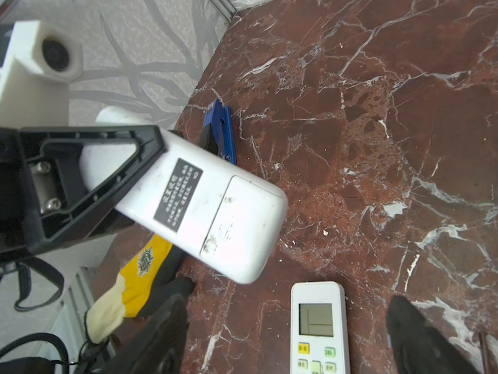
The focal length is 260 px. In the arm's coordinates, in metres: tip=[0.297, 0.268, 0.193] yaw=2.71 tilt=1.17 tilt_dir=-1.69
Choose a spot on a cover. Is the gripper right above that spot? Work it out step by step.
Cover: pixel (242, 221)
Going straight down, the gripper lands at: (409, 330)
Error right in the picture ≈ -0.035 m
Error up in the picture ≈ 0.043 m
Picture right, in the arm's axes = (cos(yaw), sin(yaw)) = (cos(2.71), sin(2.71)) = (-0.908, 0.418)
Picture up, in the arm's axes = (-sin(yaw), cos(yaw)) = (-0.418, -0.908)
Move = error right × picture right + error up × picture up = -0.035 × (-0.908, 0.418) + 0.043 × (-0.418, -0.908) = (0.014, -0.054) m
New position = tip + move = (0.297, 0.268) + (0.014, -0.054) = (0.311, 0.214) m
Distance to move = √(0.014² + (-0.054)²) = 0.056 m
Lined up (within 0.02 m)? 0.056 ≥ 0.02, so no
